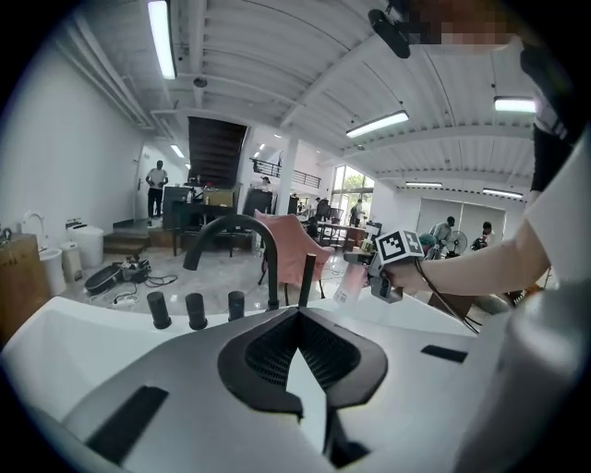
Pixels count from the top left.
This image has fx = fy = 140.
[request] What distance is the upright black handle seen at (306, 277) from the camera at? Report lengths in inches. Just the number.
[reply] 16.3
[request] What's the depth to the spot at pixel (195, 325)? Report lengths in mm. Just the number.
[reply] 267
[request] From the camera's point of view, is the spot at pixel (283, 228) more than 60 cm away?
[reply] Yes
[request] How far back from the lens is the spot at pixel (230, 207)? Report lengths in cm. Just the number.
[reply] 230.2
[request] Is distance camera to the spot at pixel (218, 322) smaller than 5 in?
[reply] No
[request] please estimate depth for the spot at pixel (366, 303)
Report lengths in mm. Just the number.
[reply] 584
